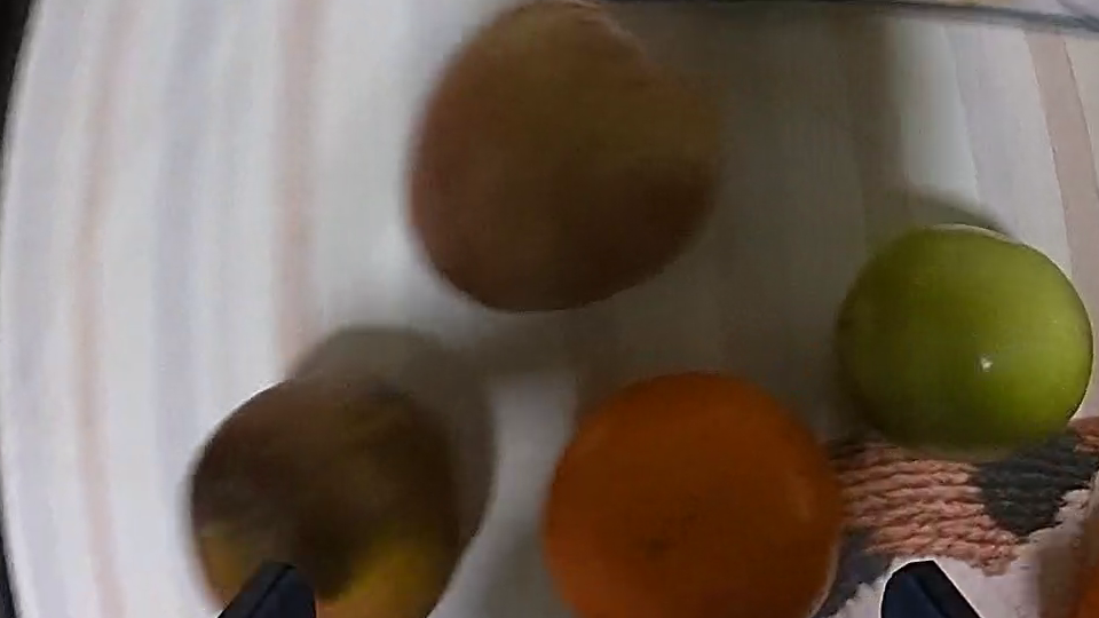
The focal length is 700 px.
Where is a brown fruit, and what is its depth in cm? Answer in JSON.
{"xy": [561, 160], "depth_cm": 11.7}
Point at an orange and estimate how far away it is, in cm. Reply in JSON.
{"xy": [694, 512], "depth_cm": 12.5}
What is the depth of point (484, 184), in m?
0.12
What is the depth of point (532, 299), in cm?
13.5
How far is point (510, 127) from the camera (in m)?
0.12
